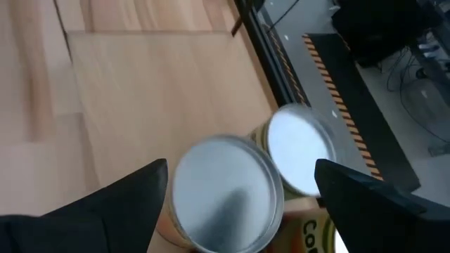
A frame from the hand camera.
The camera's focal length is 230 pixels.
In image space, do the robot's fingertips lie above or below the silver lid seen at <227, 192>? In the image, the robot's fingertips are above the silver lid seen at <227, 192>.
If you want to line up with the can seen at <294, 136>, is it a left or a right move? Right, judging by the image.
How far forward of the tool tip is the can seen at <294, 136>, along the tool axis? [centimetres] Around 6.1 cm to go.
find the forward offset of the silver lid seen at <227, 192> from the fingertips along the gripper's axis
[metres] About 0.012 m, forward only.
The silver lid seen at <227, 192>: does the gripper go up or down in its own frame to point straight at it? You'd move down.
